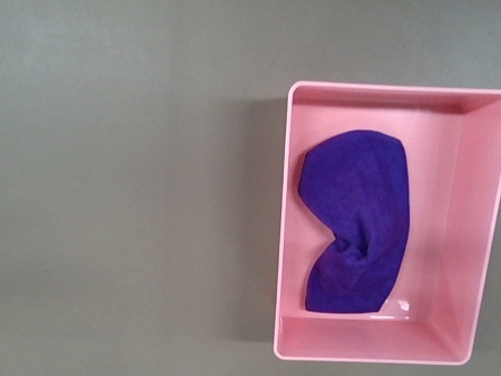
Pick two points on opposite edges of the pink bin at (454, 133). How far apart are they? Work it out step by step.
Real size: about 25.1 cm
Edge pixels: (282, 218), (493, 230)
Apparent size = sqrt((493 - 282)^2 + (230 - 218)^2) = 211 px
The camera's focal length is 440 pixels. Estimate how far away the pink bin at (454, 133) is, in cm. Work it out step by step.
Distance = focal length * real size / apparent size = 440 * 25.1 / 211 = 52.3 cm
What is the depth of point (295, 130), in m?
0.557
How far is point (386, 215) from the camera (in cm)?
55.0
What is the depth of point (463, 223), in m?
0.544
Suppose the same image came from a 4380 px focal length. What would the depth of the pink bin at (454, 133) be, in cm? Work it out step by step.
Distance = focal length * real size / apparent size = 4380 * 25.1 / 211 = 521.0 cm
